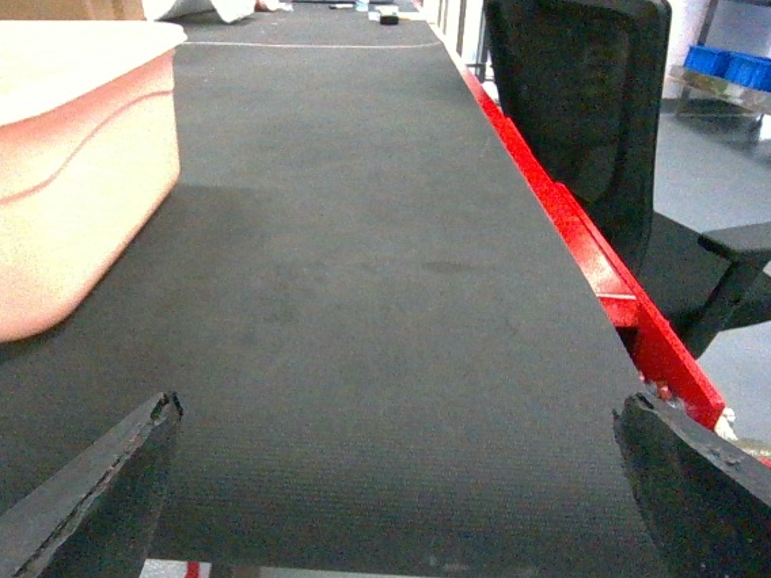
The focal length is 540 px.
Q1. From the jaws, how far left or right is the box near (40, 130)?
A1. 17 centimetres to the left

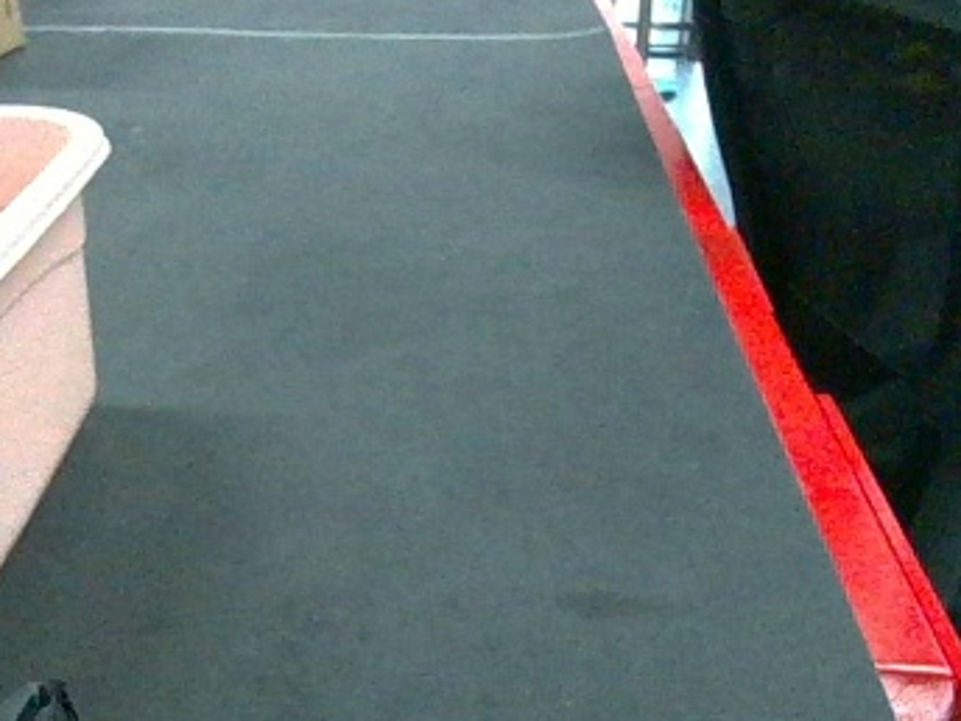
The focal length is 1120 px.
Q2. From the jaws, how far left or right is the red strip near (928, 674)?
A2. 18 centimetres to the right

